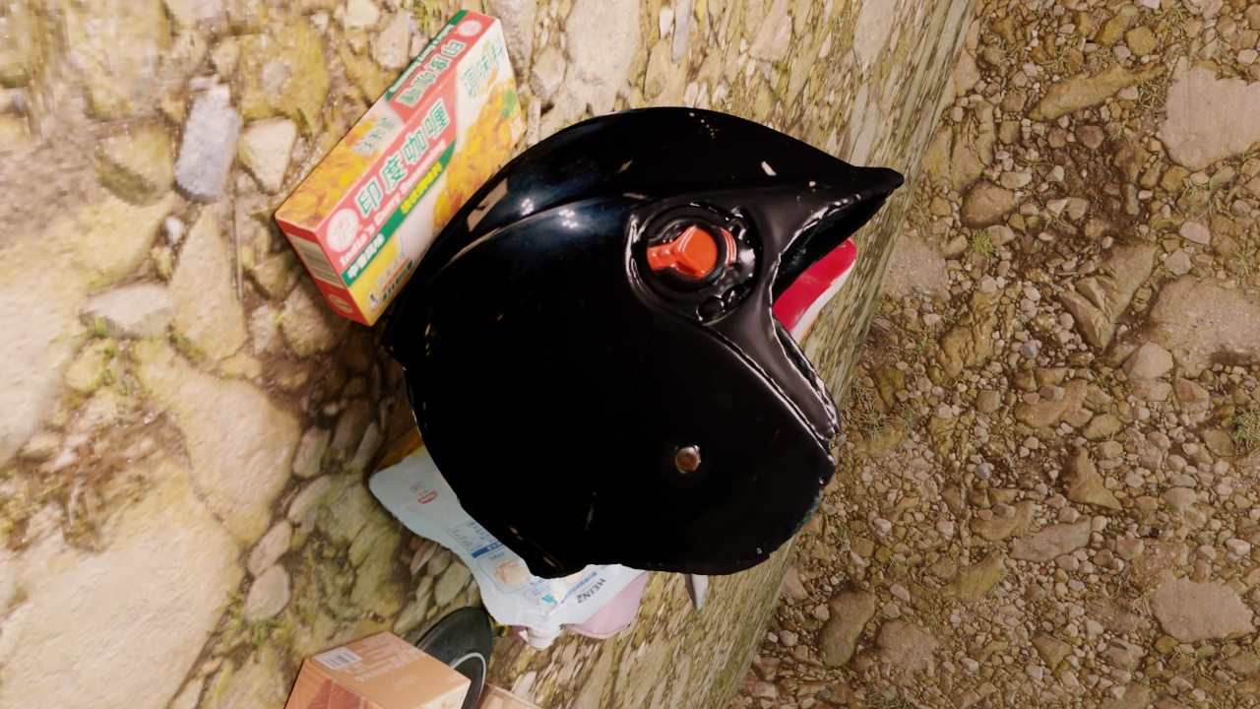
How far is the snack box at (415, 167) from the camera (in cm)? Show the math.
Edges: (509, 61), (312, 279)
Physical size ≈ 15.1 cm
Apparent size = sqrt((509 - 312)^2 + (279 - 61)^2) = 294 px
Focal length ≈ 900 px
Distance from the camera = focal length * physical size / apparent size = 900 * 15.1 / 294 = 46.2 cm
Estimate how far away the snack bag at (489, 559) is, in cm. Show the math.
Edges: (371, 474), (621, 629)
Physical size ≈ 19.4 cm
Apparent size = sqrt((621 - 371)^2 + (629 - 474)^2) = 294 px
Distance from the camera = focal length * physical size / apparent size = 900 * 19.4 / 294 = 59.4 cm
